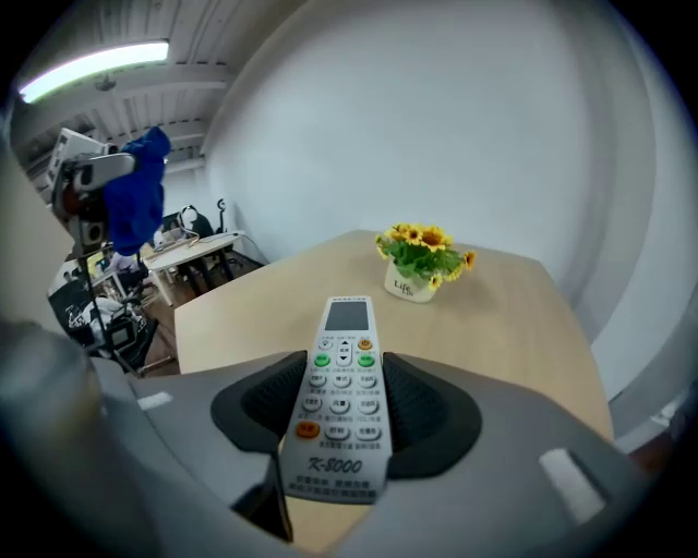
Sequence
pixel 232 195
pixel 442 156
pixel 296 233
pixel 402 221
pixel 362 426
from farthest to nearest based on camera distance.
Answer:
pixel 232 195, pixel 296 233, pixel 402 221, pixel 442 156, pixel 362 426

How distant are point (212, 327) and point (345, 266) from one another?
39.8 cm

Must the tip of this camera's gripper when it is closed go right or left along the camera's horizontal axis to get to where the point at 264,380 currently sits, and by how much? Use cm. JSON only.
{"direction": "left", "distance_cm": 3.1}

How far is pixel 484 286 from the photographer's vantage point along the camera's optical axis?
0.374 meters

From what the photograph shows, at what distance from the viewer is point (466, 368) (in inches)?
7.64

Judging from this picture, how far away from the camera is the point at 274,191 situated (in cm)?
130.1

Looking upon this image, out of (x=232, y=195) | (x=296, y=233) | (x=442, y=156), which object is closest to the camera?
(x=442, y=156)

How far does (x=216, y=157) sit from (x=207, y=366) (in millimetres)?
3179

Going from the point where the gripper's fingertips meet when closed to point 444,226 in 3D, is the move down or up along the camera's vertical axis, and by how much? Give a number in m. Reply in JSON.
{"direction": "up", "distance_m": 0.279}

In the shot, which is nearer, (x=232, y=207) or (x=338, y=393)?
(x=338, y=393)

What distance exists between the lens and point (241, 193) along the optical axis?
1.680m

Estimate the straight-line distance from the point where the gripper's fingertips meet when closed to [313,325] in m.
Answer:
0.210

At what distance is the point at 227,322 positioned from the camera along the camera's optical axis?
1.007ft

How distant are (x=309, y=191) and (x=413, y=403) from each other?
4.072 ft

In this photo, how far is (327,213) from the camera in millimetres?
1053

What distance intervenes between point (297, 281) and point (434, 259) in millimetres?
354

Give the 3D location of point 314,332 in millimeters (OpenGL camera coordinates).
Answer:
(-66, -105, -284)

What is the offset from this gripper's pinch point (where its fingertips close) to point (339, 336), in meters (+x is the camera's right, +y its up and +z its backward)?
(-0.001, 0.010, -0.004)

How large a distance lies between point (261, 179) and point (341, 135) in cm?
102.2

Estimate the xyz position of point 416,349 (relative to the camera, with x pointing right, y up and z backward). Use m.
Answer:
(0.104, -0.120, -0.241)

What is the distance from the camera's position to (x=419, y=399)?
6.0 cm

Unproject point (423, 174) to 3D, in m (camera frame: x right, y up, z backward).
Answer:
(0.328, 0.452, -0.642)

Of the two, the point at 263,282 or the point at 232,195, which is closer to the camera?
the point at 263,282

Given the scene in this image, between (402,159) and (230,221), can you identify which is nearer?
(402,159)

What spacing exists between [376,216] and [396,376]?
88.1cm

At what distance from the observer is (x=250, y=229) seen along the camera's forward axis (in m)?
1.871

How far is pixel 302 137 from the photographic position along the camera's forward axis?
2.960ft
